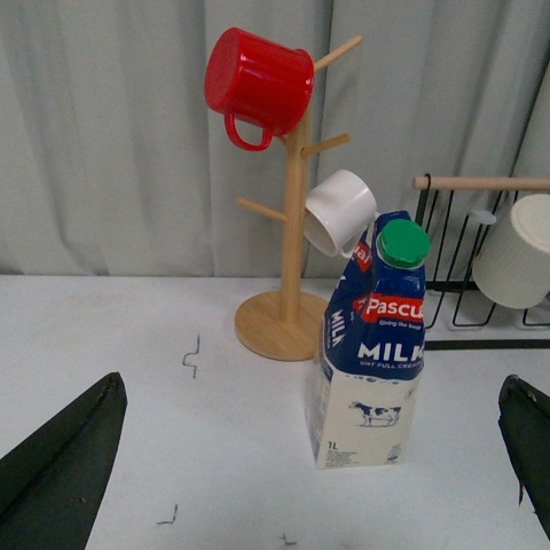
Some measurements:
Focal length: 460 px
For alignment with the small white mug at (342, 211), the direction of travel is right.
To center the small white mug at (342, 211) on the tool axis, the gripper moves 73 mm right and 102 mm down.
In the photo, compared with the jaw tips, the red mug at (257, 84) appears higher.
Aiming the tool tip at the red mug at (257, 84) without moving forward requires 12 mm left and 25 mm up.
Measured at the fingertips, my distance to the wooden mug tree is 373 mm.
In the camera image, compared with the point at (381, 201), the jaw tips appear lower.
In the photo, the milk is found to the right of the gripper.
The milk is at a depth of 305 mm.
